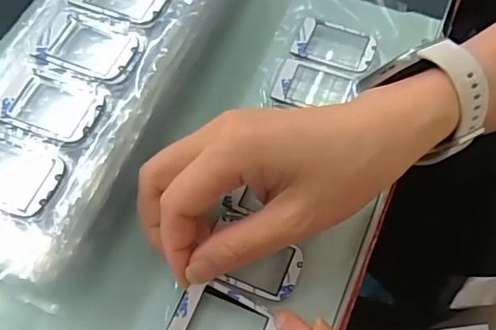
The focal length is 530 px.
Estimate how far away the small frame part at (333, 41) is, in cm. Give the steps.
Edge pixels: (296, 35), (373, 59)
Real span ≈ 5.3 cm
Span in pixels = √((373 − 296)² + (59 − 35)²) = 81 px
Depth = focal length × real span / span in pixels = 530 × 5.3 / 81 = 34.7 cm
